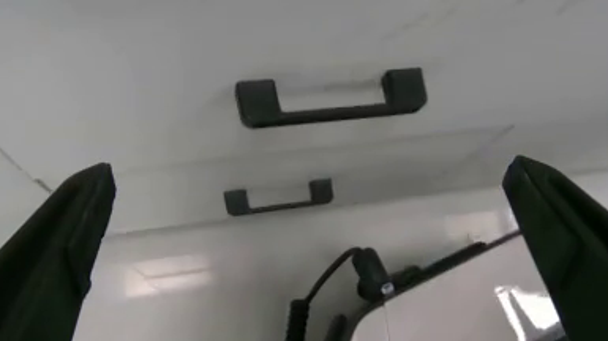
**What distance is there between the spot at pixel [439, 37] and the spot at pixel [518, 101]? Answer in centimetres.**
15.1 cm.

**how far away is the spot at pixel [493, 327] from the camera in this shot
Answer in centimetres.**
46.6 cm.

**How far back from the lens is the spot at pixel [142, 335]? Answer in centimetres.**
58.1 cm.

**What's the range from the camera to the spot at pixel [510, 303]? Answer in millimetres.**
475 mm.

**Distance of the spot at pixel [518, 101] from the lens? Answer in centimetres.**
37.6 cm.

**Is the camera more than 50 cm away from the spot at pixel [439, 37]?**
No.

